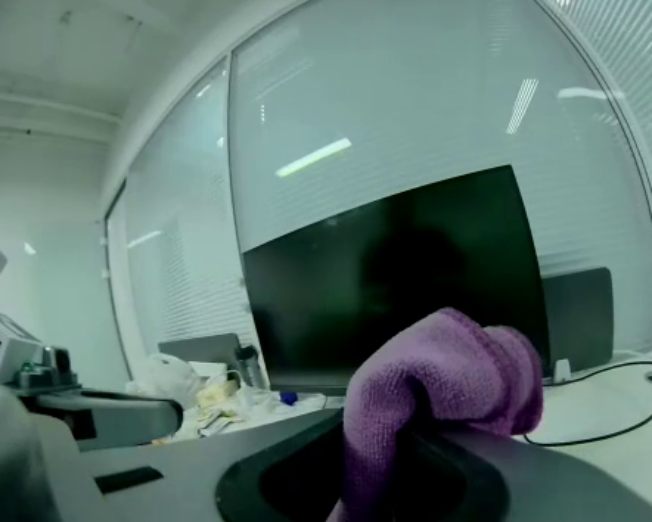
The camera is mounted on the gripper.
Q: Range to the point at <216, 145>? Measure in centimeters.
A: 89.7 cm or so.
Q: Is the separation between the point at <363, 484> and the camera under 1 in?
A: no
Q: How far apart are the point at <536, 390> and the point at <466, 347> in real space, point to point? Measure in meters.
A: Roughly 0.051 m in a straight line.
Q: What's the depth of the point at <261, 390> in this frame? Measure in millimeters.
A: I'd say 668 mm.
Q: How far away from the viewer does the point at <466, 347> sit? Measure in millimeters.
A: 69 mm.
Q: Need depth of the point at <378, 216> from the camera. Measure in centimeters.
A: Around 39.7 cm.
